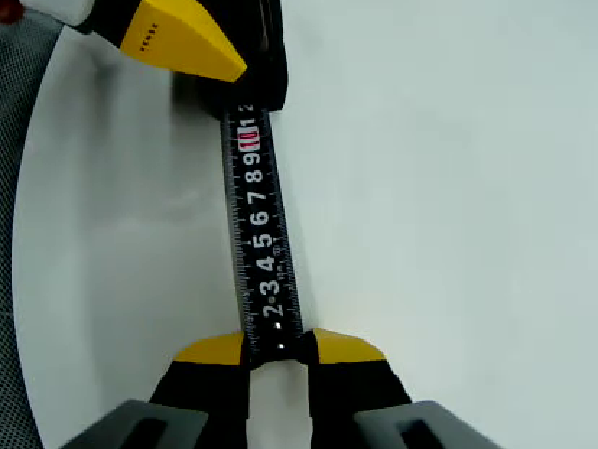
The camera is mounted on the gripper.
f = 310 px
Planning a pinch grasp on the black tape measure: how wide is it, in centimeters? Answer in JSON. Answer: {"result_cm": 2}
